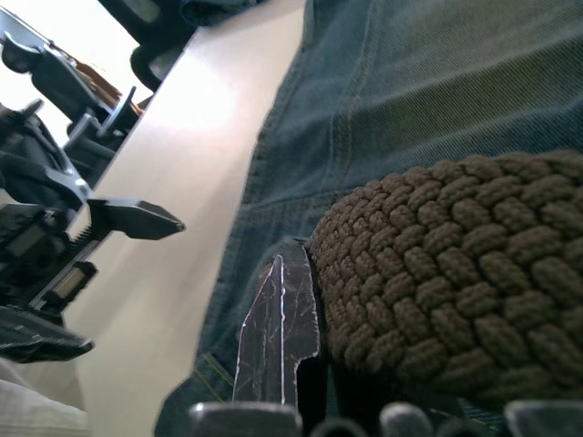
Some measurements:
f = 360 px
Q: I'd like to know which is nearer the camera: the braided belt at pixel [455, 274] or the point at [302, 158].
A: The braided belt at pixel [455, 274]
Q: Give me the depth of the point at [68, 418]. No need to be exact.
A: Roughly 24 cm
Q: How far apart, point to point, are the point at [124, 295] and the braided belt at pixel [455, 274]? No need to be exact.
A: Roughly 31 cm
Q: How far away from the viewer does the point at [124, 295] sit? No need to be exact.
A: Roughly 31 cm
